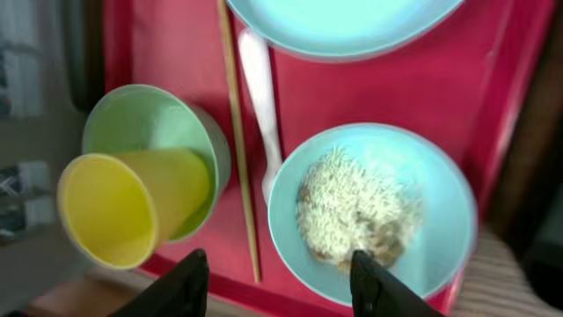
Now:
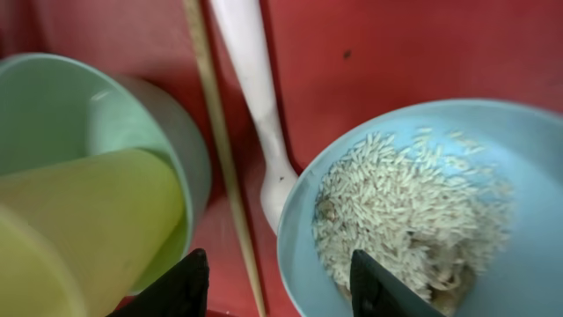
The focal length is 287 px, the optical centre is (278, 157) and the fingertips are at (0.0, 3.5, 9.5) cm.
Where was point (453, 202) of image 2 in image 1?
[387, 193]
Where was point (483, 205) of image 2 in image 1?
[407, 197]
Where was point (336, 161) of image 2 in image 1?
[312, 162]
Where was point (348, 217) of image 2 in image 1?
[318, 200]
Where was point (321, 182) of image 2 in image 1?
[302, 176]
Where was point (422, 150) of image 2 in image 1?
[368, 158]
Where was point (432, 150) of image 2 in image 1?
[374, 158]
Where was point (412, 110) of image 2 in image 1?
[360, 129]
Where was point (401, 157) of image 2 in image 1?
[354, 162]
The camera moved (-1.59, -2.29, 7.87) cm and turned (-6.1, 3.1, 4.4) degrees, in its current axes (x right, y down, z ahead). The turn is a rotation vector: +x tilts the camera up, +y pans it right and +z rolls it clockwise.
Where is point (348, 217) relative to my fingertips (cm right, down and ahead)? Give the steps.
Match in image 1: (318, 200)
Lens distortion: small
Without the rotation = (318, 200) rotated by (6.1, -3.1, -4.4) degrees = (304, 166)
Shift in y = 166 - 217 = -51 px
Pixels from centre = 166 - 157 = 9 px
Depth = (focal length × move down - pixels from centre × move ahead) / shift = (287 × (-2.29) - 9 × 7.87) / (-51) = (-657.23 - 70.83) / (-51) = -728.06 / (-51) = 14.3 cm
Right of the camera = (x - centre x) × depth / focal length = (348 - 278) × 14.3 / 287 = 3.5 cm
Down from the camera = (y - centre y) × depth / focal length = (217 - 157) × 14.3 / 287 = 3.0 cm
Offset = (right, down, depth) - fingertips = (3.5, 3.0, 14.3) - (0.0, 3.5, 9.5) = (3.5, -0.5, 4.8) cm
Between the fingers? no
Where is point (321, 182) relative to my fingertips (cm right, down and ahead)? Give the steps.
Match in image 1: (302, 176)
Lens distortion: small
Without the rotation = (302, 176) rotated by (6.1, -3.1, -4.4) degrees = (287, 144)
Shift in y = 144 - 182 = -38 px
Pixels from centre = 144 - 157 = -13 px
Depth = (focal length × move down - pixels from centre × move ahead) / shift = (287 × (-2.29) - (-13) × 7.87) / (-38) = (-657.23 - (-102.31)) / (-38) = -554.92 / (-38) = 14.6 cm
Right of the camera = (x - centre x) × depth / focal length = (321 - 278) × 14.6 / 287 = 2.2 cm
Down from the camera = (y - centre y) × depth / focal length = (182 - 157) × 14.6 / 287 = 1.3 cm
Offset = (right, down, depth) - fingertips = (2.2, 1.3, 14.6) - (0.0, 3.5, 9.5) = (2.2, -2.2, 5.1) cm
Between the fingers? no
